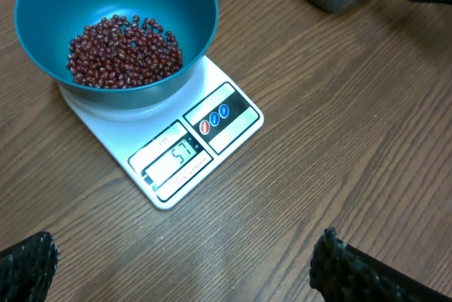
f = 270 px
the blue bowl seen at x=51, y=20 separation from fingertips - 26 cm
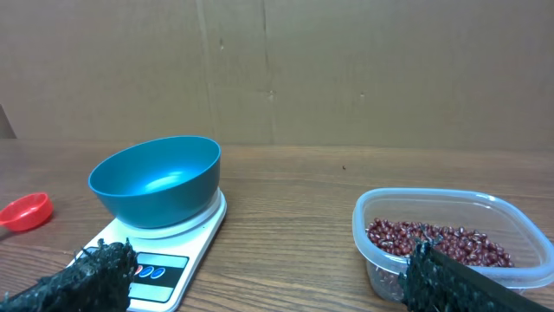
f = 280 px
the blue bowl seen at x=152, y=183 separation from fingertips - 39 cm
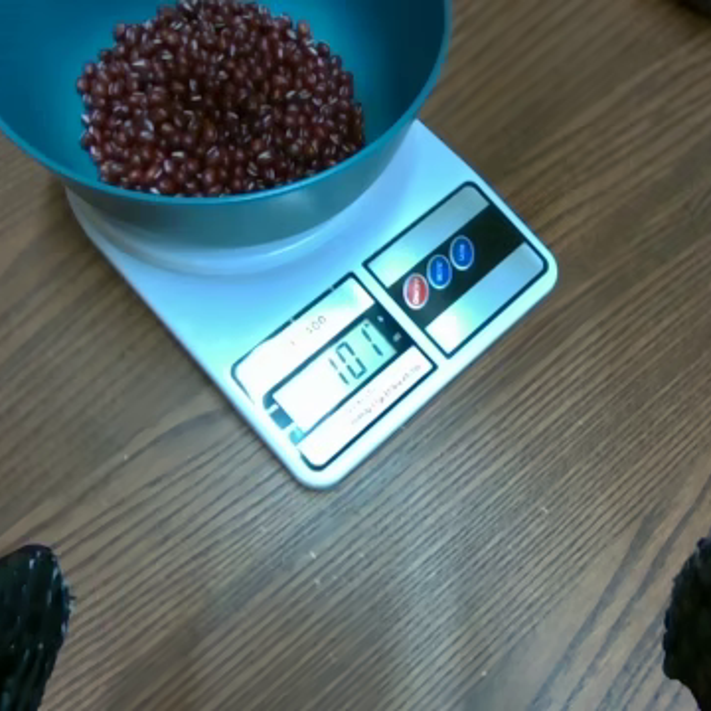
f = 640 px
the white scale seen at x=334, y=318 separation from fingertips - 18 cm
